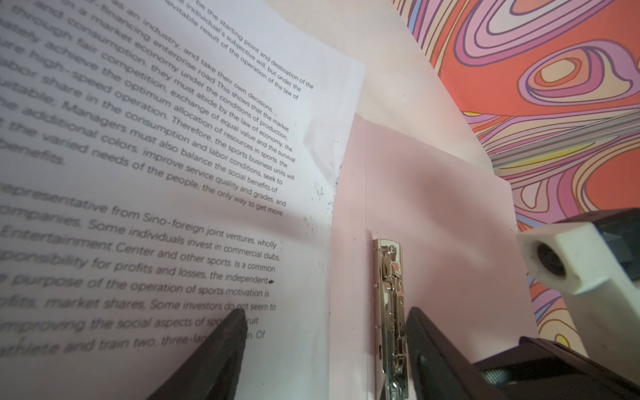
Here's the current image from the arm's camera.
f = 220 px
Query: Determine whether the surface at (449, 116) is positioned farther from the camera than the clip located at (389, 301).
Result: yes
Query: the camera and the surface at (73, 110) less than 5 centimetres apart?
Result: no
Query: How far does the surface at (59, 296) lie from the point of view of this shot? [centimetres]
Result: 6.7
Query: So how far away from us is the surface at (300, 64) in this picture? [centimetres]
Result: 16.7
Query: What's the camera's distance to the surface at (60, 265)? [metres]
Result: 0.068
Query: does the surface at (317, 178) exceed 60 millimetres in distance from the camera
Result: yes
